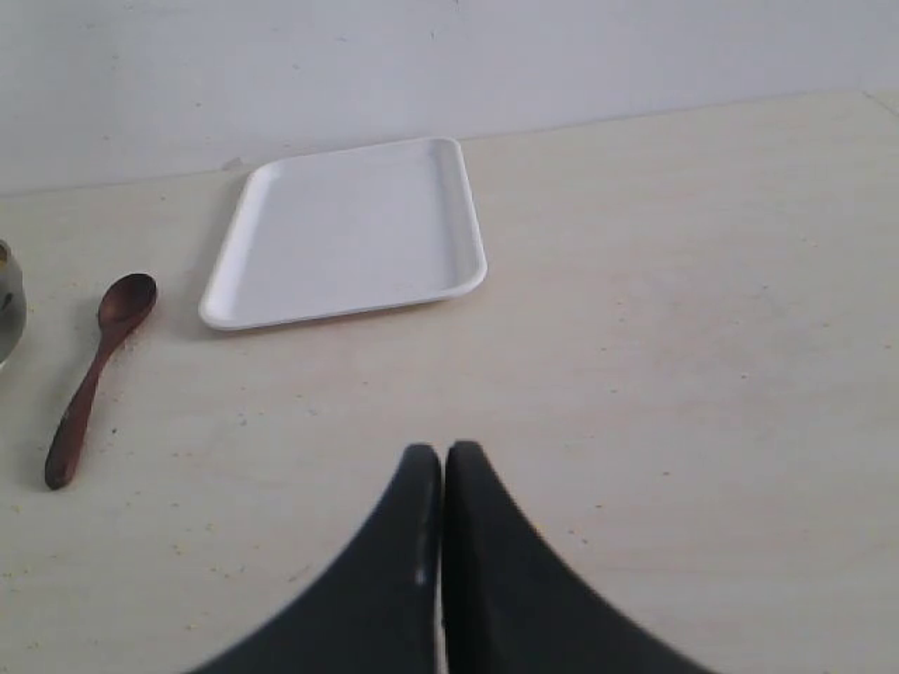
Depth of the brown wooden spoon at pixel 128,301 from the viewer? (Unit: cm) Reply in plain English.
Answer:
The depth is 49.0 cm.
